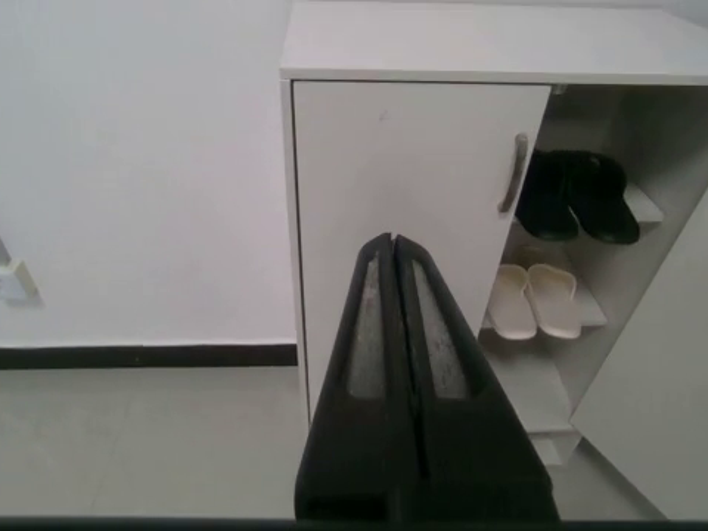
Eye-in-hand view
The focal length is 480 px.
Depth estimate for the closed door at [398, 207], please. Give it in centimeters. 55 cm
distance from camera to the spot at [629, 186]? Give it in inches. 29 in
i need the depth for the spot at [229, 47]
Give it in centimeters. 71 cm
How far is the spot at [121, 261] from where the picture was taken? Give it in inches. 37 in
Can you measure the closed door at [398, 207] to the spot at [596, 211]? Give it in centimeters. 30 cm
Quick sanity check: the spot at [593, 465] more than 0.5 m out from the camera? yes
